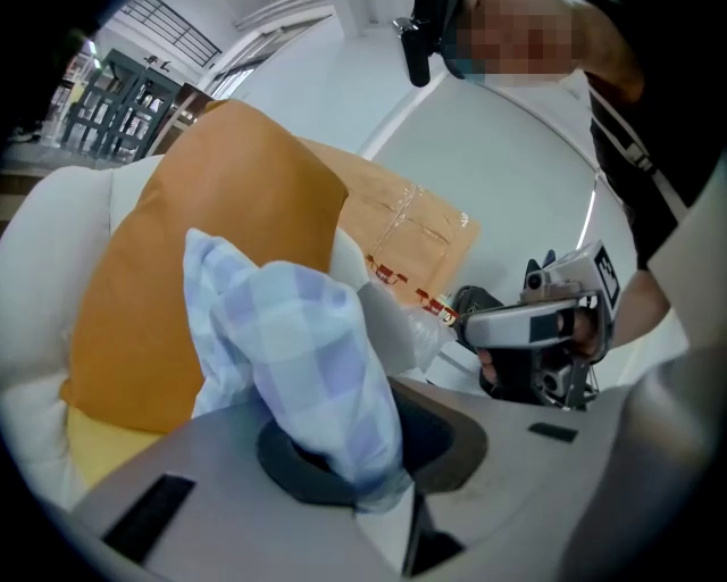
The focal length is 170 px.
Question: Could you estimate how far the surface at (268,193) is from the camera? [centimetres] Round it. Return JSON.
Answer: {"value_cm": 19}

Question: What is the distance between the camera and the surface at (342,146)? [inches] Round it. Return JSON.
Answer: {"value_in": 37}

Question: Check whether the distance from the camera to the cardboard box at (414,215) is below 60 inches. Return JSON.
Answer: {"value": true}

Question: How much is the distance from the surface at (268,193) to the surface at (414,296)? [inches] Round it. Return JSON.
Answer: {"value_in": 25}

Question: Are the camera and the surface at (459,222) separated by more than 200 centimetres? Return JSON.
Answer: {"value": false}

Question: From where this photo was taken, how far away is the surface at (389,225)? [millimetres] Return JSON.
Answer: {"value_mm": 899}

